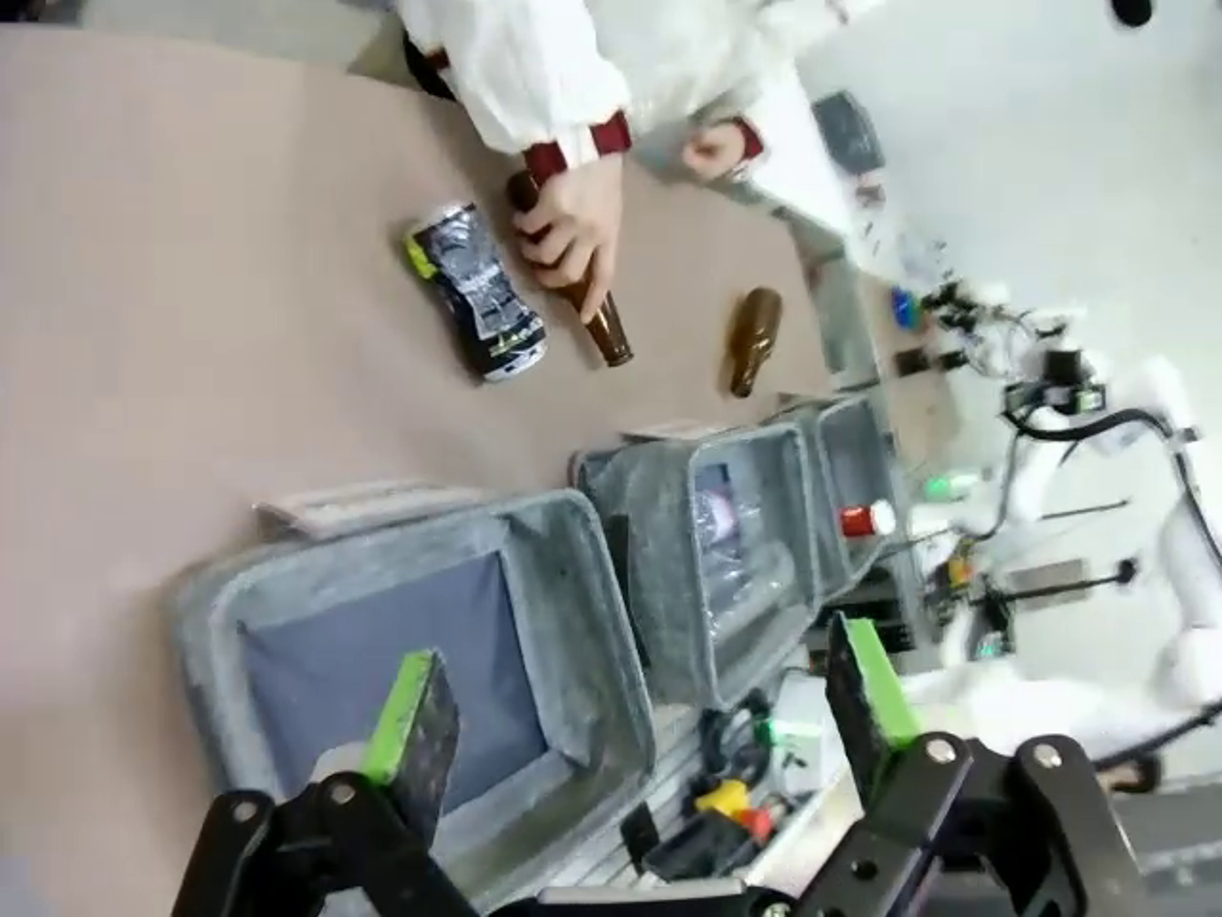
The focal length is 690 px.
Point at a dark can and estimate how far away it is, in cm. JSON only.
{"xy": [480, 291], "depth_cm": 48.0}
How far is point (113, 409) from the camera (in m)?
0.301
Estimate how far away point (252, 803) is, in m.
0.088
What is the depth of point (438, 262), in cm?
46.5
